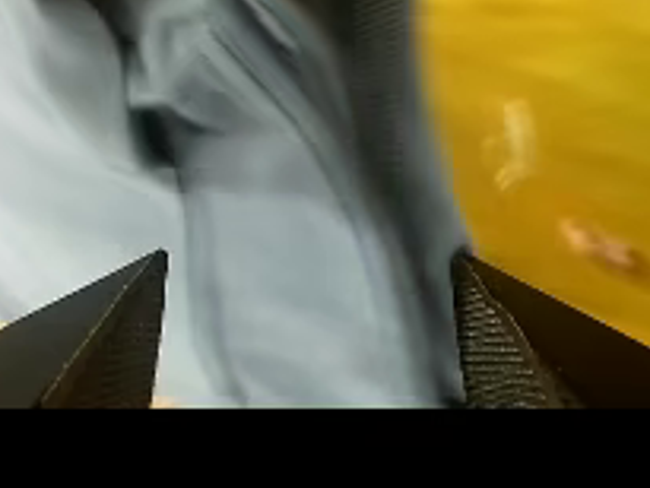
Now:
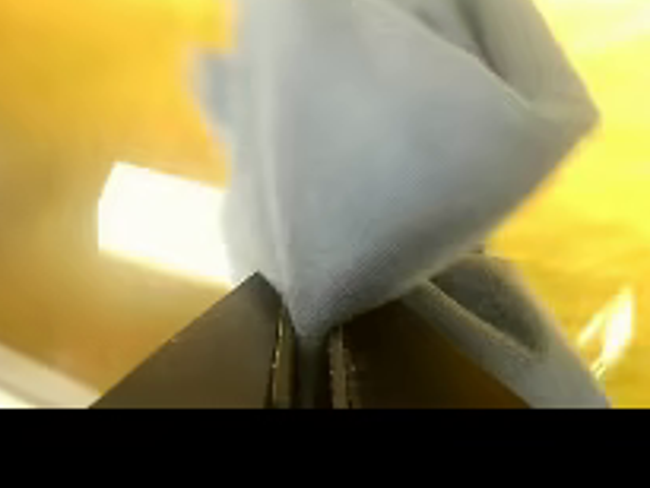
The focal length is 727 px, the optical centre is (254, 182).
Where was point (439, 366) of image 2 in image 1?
on the gripper
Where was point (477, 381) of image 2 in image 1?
on the gripper
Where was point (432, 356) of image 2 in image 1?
on the gripper
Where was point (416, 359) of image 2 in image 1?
on the gripper
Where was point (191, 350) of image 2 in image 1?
on the gripper
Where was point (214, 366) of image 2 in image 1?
on the gripper
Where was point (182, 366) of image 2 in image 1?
on the gripper
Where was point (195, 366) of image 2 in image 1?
on the gripper
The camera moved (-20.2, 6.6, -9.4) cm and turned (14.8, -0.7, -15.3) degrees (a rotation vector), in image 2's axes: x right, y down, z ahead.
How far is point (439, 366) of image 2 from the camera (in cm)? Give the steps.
Match in image 1: it moves with the camera, so can't triangulate
Depth ≈ 11.4 cm
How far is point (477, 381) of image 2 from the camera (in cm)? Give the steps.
Match in image 1: it moves with the camera, so can't triangulate
Depth ≈ 10.9 cm
